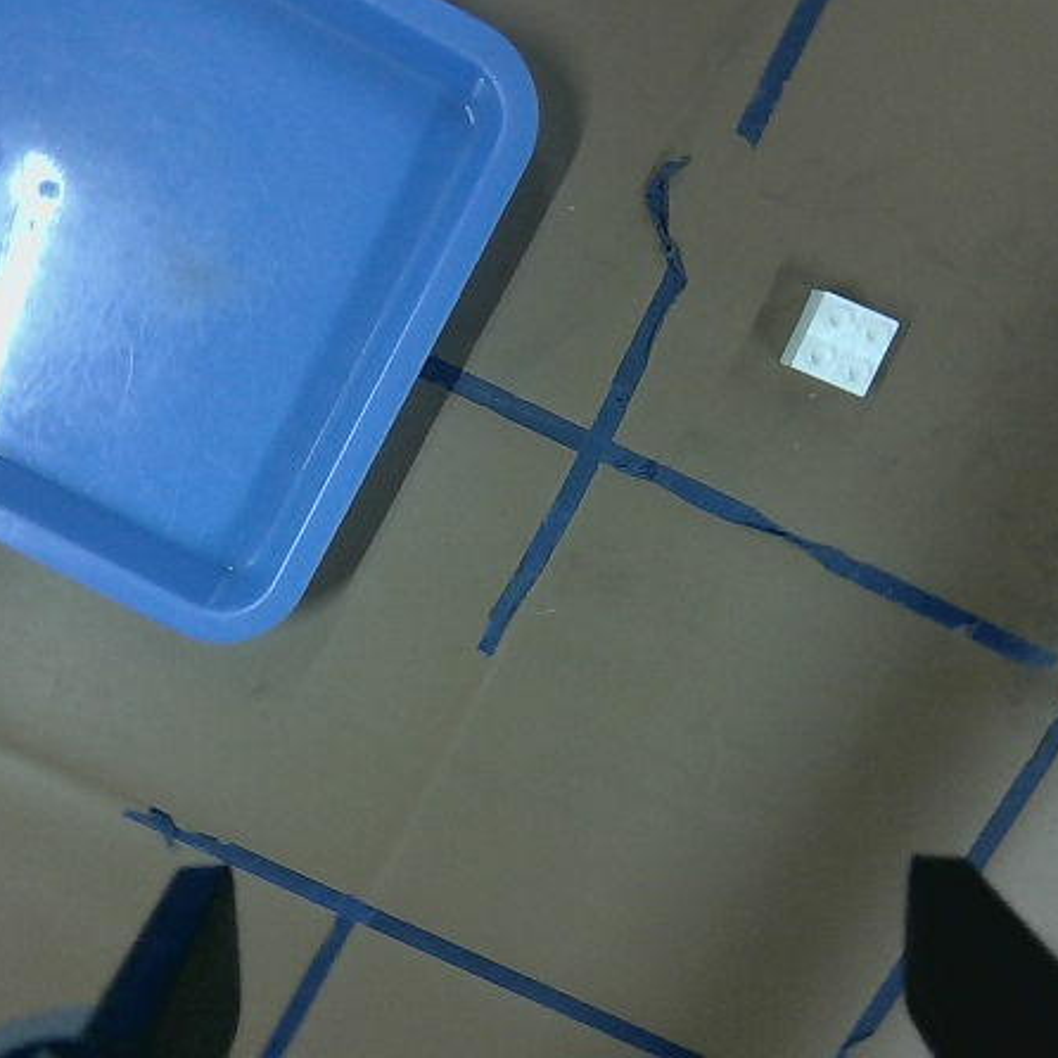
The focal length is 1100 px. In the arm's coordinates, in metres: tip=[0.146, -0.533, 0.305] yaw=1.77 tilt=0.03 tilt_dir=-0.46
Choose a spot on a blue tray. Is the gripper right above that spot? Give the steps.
Blue tray: pixel (107, 209)
Where the gripper would land: (527, 526)
Gap right in the picture ≈ -0.167 m
Gap up in the picture ≈ 0.133 m
Picture right, in the arm's axes = (cos(yaw), sin(yaw)) = (cos(1.77), sin(1.77)) = (-0.198, 0.980)
Picture up, in the arm's axes = (-sin(yaw), cos(yaw)) = (-0.980, -0.198)
Move = gap right × picture right + gap up × picture up = -0.167 × (-0.198, 0.980) + 0.133 × (-0.980, -0.198) = (-0.097, -0.190) m
Goal = tip + move = (0.146, -0.533) + (-0.097, -0.190) = (0.049, -0.723) m
Distance to move = √((-0.097)² + (-0.190)²) = 0.213 m
Lined up (within 0.02 m)? 0.213 ≥ 0.02, so no
